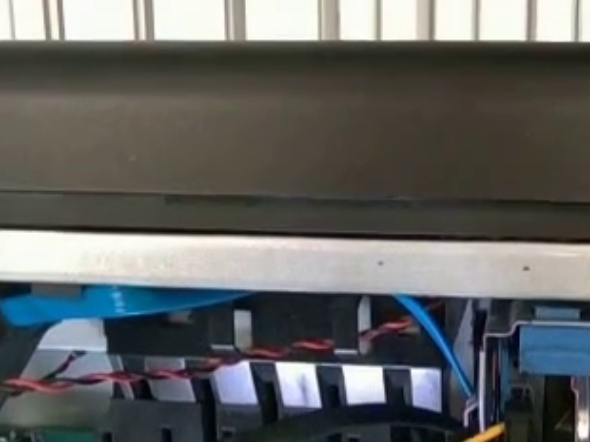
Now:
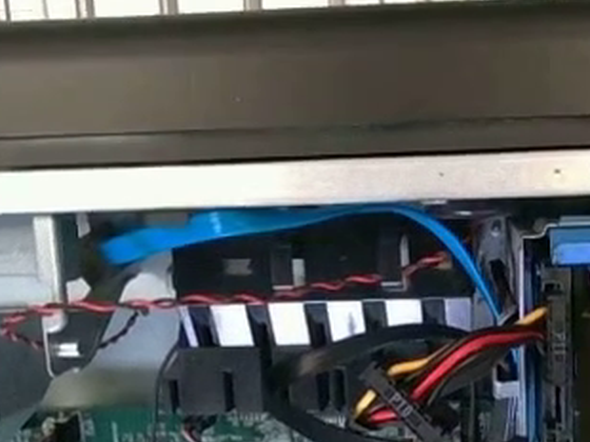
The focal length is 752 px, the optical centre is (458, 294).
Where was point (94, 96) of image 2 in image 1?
out of view
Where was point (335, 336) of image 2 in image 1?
[286, 399]
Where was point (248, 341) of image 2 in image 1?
[189, 397]
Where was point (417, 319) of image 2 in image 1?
[378, 392]
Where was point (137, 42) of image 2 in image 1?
[18, 78]
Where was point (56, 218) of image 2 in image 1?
out of view
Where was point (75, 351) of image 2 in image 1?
out of view
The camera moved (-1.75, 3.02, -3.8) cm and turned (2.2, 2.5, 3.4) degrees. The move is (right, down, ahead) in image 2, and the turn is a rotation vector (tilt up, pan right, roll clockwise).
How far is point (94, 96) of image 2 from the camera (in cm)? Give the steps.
Match in image 1: out of view, so can't triangulate
Estimated depth ~ 18.4 cm
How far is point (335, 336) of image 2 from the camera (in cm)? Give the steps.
Match in image 1: (286, 399)
Lens distortion: small
Corrected for the turn = (286, 399) rotated by (-2.2, -2.5, -3.4) degrees = (257, 441)
Disparity in y = 441 - 336 = 105 px
Pixels from centre = 441 - 294 = 147 px
Depth = (focal length * move down - pixels from centre * move ahead) / disparity = (752 * 3.02 - 147 * (-3.8)) / 105 = (2271.04 - (-558.6)) / 105 = 2829.64 / 105 = 26.9 cm
